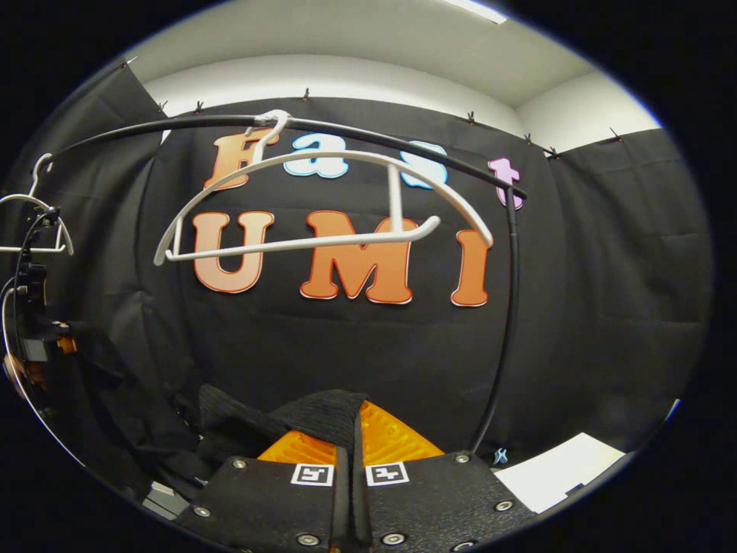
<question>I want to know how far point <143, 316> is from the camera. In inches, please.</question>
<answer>Point <143, 316> sits about 24.4 in away.</answer>
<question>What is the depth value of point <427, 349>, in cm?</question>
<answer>It's about 83.1 cm away.</answer>
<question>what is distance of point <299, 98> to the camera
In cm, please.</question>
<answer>About 85.0 cm.</answer>
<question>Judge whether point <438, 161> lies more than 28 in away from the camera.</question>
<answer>no</answer>
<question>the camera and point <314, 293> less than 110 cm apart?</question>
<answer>yes</answer>
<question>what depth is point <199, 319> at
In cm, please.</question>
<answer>Roughly 70.7 cm from the viewpoint.</answer>
